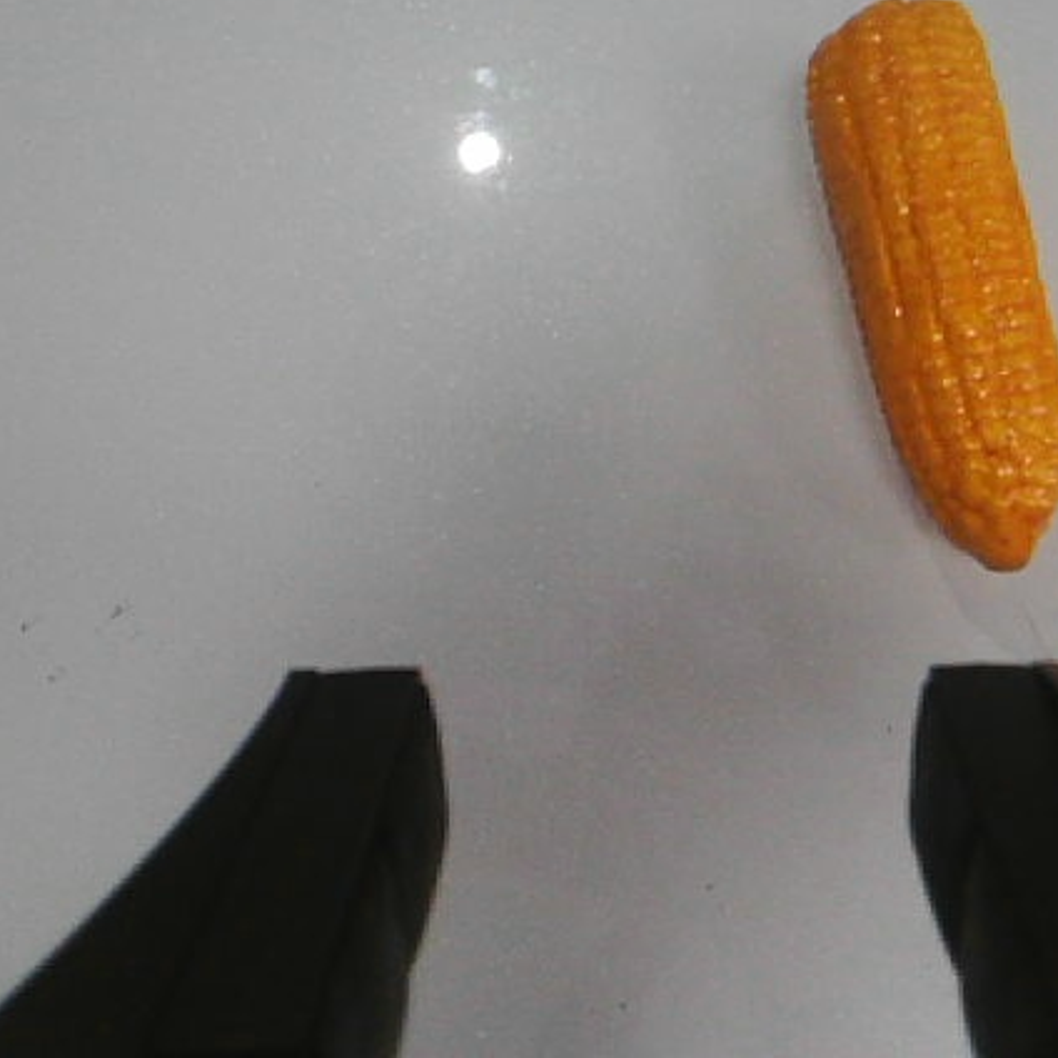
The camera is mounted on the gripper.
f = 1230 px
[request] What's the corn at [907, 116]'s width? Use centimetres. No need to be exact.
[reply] 4 cm.
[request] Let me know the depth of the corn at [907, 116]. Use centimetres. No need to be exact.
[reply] 28 cm.
